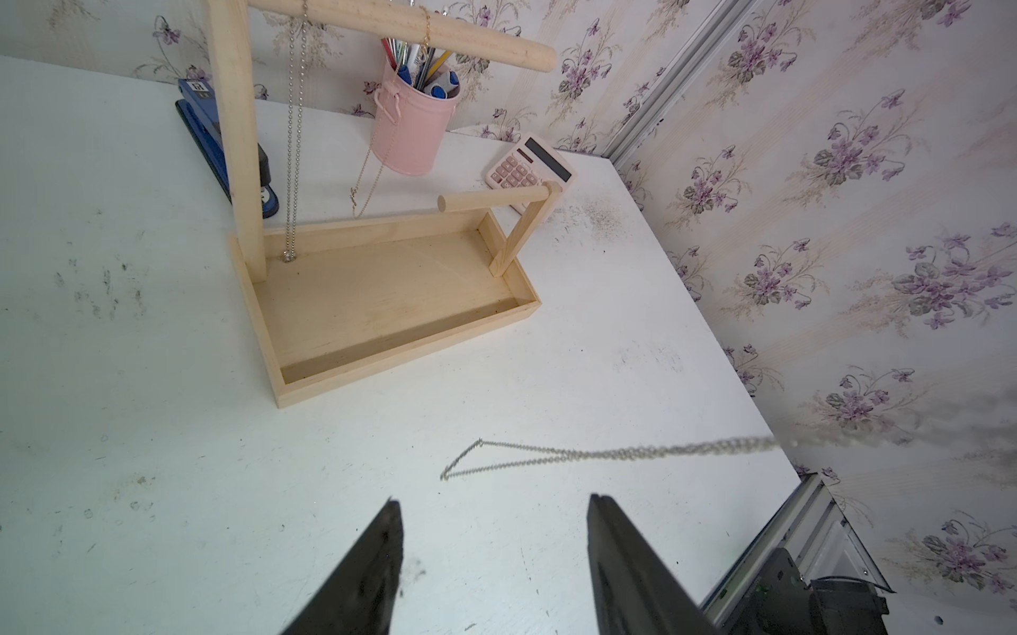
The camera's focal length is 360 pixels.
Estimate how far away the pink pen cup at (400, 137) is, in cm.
47.6
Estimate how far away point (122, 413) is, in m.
0.259
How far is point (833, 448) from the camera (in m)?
0.626
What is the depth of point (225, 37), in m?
0.174
